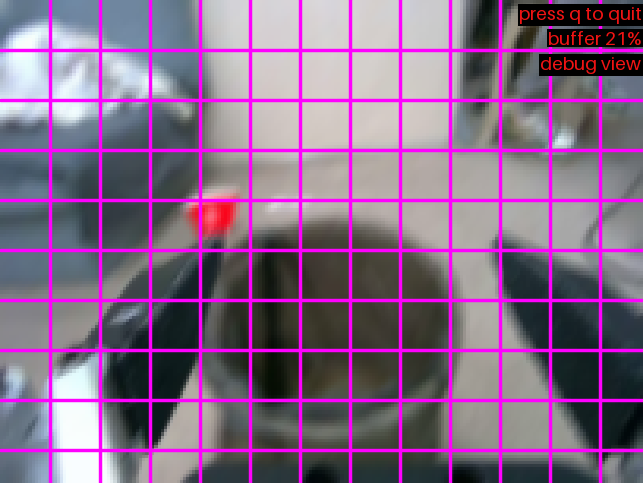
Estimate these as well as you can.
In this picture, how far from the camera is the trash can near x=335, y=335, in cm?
around 47.0 cm
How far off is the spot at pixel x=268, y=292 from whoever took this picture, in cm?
around 40.5 cm
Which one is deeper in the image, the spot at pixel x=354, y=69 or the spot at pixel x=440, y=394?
the spot at pixel x=354, y=69
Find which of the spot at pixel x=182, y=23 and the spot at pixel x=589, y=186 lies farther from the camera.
the spot at pixel x=182, y=23
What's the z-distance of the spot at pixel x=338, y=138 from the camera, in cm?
around 146.7 cm
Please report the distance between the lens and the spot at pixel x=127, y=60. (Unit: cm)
around 110.3 cm
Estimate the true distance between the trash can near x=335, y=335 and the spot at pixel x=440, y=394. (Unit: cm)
around 22.1 cm
